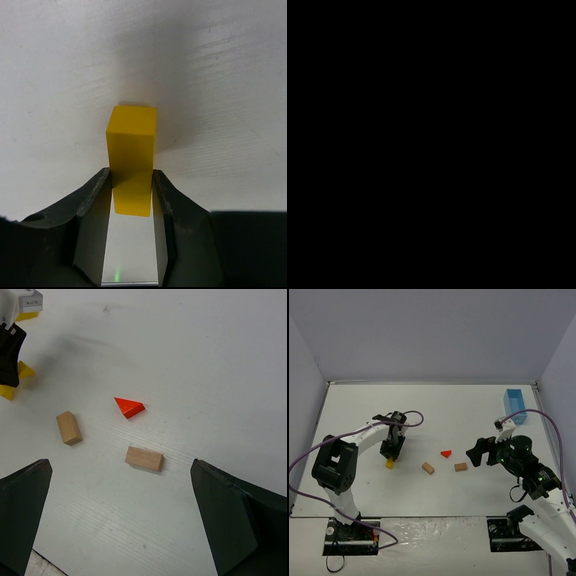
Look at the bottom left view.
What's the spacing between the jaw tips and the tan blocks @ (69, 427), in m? 0.248 meters
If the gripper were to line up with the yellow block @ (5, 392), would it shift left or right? Left
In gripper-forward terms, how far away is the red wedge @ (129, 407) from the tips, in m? 0.181 meters
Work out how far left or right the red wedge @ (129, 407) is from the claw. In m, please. Right by 0.014 meters
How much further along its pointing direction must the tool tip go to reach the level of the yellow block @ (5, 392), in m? 0.266 meters
